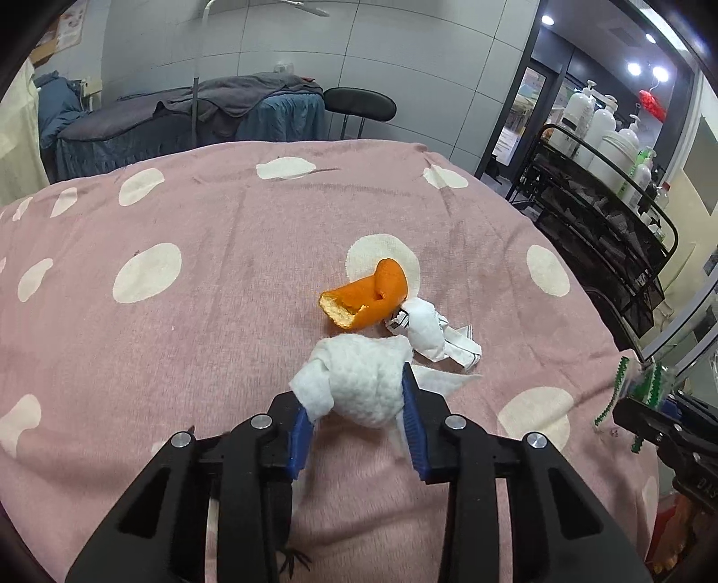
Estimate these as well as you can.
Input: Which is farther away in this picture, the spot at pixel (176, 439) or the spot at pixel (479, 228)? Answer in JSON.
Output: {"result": "spot at pixel (479, 228)"}
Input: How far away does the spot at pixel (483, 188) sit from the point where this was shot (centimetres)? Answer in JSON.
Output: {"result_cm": 33.0}
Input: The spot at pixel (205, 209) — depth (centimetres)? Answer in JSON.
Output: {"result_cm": 22.3}
